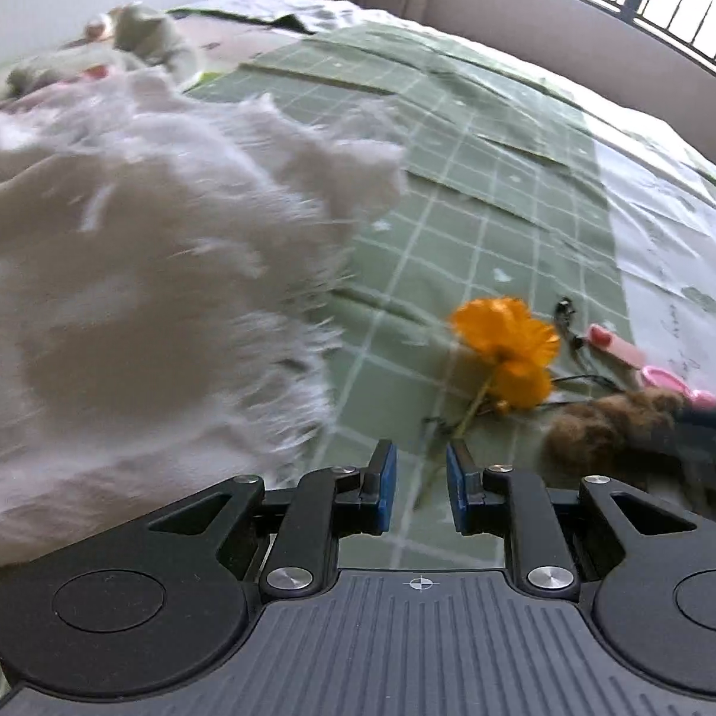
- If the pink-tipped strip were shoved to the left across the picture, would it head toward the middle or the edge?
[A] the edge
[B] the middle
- B
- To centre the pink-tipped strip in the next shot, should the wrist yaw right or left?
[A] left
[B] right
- B
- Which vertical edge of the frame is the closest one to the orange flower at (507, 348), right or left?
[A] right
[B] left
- A
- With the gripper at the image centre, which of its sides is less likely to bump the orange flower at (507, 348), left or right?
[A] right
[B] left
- B
